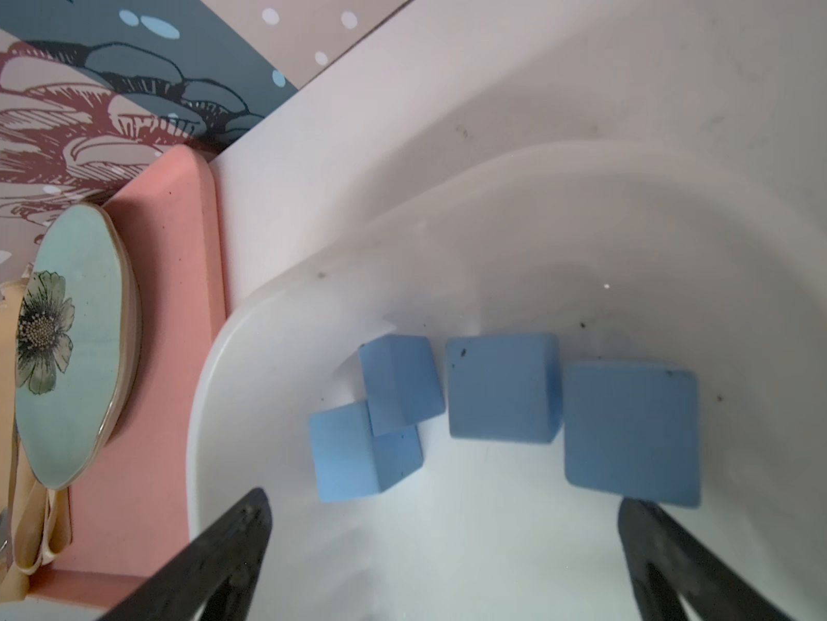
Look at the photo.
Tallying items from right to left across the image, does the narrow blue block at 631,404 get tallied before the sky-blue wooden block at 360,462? yes
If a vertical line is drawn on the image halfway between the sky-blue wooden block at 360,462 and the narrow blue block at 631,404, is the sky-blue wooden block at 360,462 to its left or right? left
